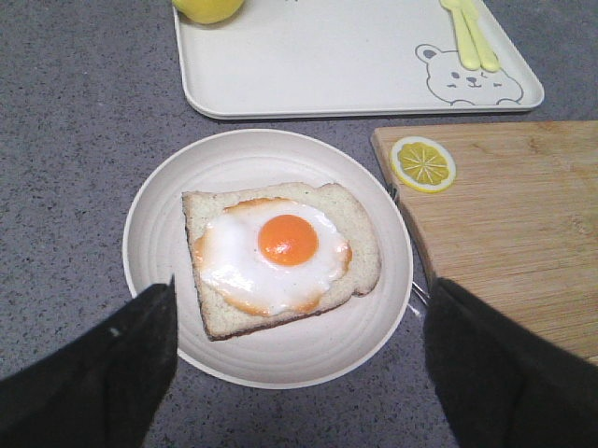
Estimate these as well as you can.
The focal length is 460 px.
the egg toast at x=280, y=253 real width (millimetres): 133
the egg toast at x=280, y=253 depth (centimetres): 30.9
